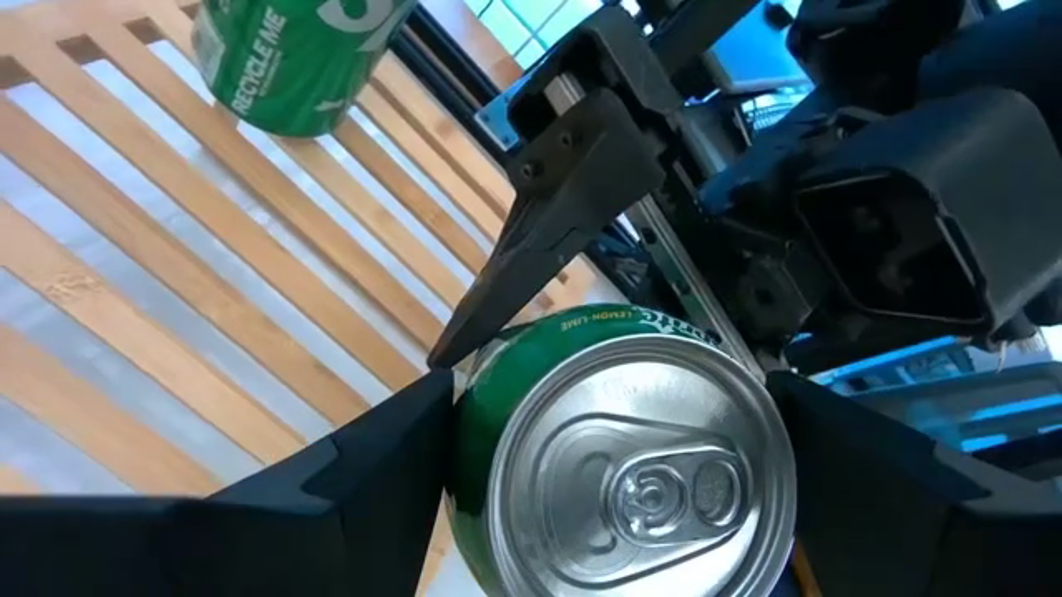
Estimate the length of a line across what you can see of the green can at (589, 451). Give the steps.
True size ≈ 5.5 cm
Edge pixels: (455, 451), (790, 451)
Apparent size = 790 - 455 = 335 px
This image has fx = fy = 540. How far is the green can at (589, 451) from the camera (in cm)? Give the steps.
Depth = focal length × true size / apparent size = 540 × 5.5 / 335 = 8.9 cm
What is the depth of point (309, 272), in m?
0.22
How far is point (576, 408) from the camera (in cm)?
8.4
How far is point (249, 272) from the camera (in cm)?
20.9
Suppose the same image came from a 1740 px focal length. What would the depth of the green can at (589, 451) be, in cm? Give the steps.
Depth = focal length × true size / apparent size = 1740 × 5.5 / 335 = 28.6 cm
